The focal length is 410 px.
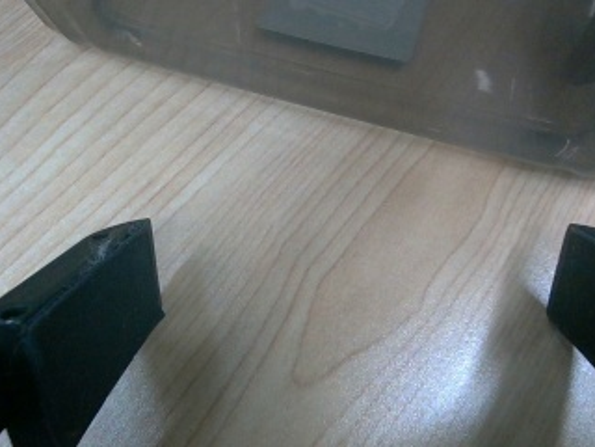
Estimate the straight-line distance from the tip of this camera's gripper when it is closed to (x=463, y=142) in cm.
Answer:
4.6

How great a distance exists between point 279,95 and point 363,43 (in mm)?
34

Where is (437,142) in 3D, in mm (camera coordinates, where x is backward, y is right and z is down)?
(-115, 41, -23)

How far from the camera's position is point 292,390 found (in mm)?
89

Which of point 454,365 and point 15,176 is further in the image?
point 15,176

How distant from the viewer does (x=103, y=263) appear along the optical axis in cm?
7.0

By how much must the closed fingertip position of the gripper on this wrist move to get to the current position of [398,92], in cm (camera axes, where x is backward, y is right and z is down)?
(-1.1, 1.7, -4.8)

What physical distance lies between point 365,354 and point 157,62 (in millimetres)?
109

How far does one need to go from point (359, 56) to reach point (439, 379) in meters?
0.099

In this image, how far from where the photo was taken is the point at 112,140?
119 millimetres

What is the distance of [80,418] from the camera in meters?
0.065

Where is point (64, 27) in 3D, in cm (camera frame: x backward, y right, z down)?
(-13.5, -7.6, -6.4)

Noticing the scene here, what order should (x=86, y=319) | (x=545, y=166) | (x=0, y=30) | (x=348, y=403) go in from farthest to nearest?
(x=0, y=30) > (x=545, y=166) > (x=348, y=403) > (x=86, y=319)

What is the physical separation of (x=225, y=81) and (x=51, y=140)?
5.4 centimetres

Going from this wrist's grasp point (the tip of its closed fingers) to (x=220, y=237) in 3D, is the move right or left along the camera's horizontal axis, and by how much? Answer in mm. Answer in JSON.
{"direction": "left", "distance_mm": 35}

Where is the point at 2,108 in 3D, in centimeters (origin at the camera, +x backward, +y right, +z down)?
(-12.6, -8.9, -3.5)

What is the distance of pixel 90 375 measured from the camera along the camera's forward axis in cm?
6.7

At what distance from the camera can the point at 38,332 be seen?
5.6 cm

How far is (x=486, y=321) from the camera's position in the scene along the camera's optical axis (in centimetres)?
9.4

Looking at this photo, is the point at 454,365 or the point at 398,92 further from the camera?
the point at 398,92

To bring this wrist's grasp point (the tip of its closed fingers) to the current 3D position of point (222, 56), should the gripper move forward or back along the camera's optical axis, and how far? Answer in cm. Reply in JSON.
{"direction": "forward", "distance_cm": 1.9}

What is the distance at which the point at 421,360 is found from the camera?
0.090 meters

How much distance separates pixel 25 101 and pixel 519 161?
0.149 m

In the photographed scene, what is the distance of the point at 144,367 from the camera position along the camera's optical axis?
92 millimetres

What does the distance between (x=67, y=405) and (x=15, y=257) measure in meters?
0.059

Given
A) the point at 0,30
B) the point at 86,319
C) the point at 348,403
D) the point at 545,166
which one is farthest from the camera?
the point at 0,30
